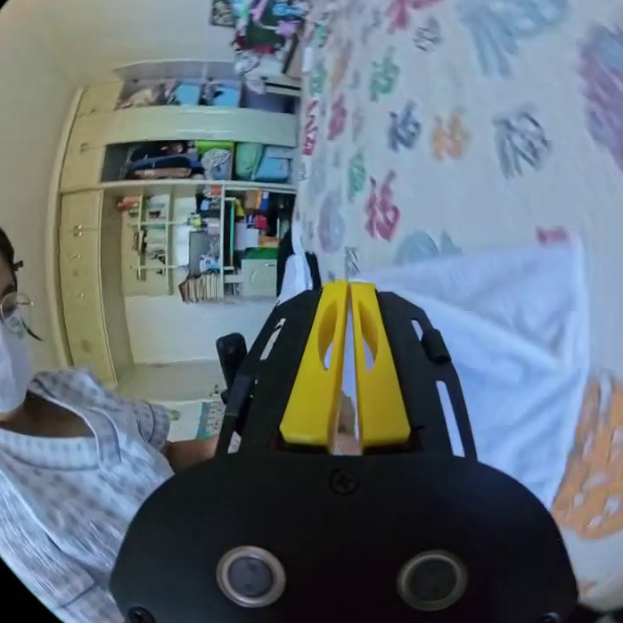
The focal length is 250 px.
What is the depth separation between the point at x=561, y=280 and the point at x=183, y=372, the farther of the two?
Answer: approximately 253 centimetres
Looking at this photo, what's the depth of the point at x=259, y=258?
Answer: approximately 241 centimetres
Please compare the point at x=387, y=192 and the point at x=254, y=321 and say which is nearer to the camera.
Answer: the point at x=387, y=192
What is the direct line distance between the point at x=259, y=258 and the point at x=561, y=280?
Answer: approximately 244 centimetres
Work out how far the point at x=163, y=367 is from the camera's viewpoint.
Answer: approximately 272 centimetres
